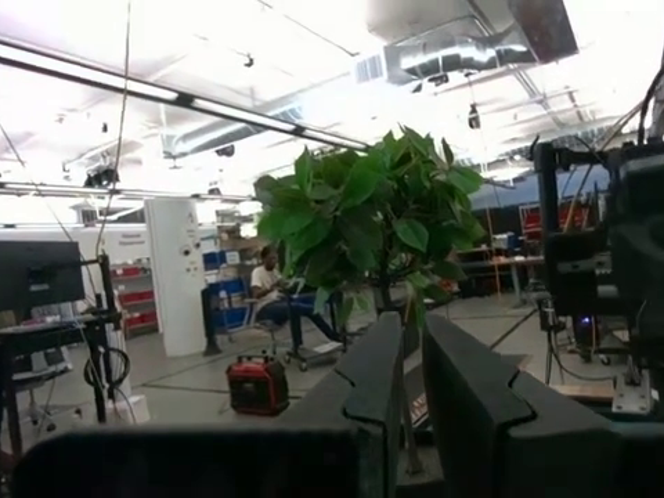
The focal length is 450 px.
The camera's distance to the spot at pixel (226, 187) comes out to seventeen feet.
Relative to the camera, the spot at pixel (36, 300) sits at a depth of ten feet.
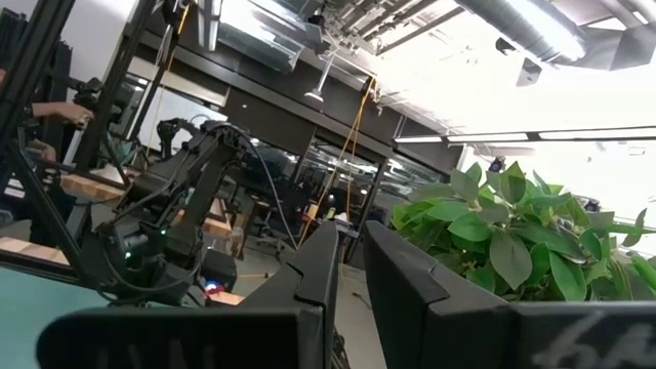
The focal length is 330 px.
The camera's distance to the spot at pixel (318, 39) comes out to thirteen feet.
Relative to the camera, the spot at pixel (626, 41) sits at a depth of seven feet.
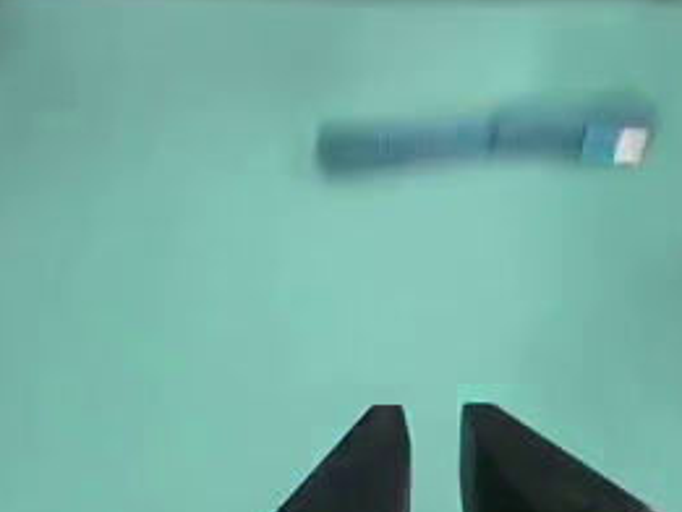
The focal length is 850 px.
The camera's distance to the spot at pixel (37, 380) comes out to one foot.
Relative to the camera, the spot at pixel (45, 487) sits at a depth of one foot.
